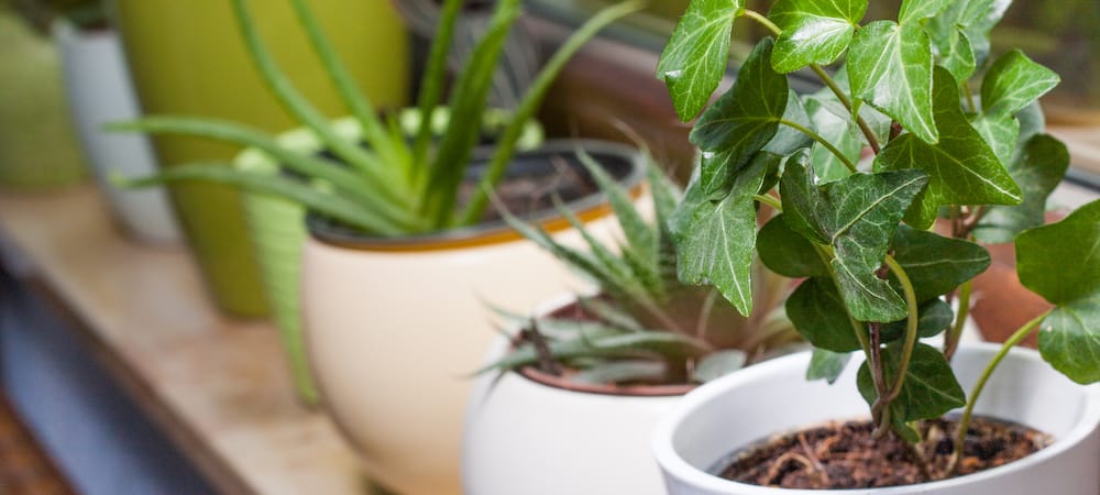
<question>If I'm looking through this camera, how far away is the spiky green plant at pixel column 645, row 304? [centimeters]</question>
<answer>Approximately 70.7 centimeters</answer>
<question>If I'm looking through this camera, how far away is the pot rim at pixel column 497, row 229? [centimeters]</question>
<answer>Approximately 81.9 centimeters</answer>
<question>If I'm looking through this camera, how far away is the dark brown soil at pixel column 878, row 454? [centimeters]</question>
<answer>Approximately 61.4 centimeters</answer>
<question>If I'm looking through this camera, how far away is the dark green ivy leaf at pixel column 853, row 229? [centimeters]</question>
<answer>Approximately 53.2 centimeters</answer>
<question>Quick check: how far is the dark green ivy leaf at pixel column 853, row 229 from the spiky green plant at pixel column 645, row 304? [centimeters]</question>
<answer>Approximately 18.3 centimeters</answer>
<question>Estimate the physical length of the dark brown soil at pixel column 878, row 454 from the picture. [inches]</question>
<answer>Approximately 3.9 inches</answer>
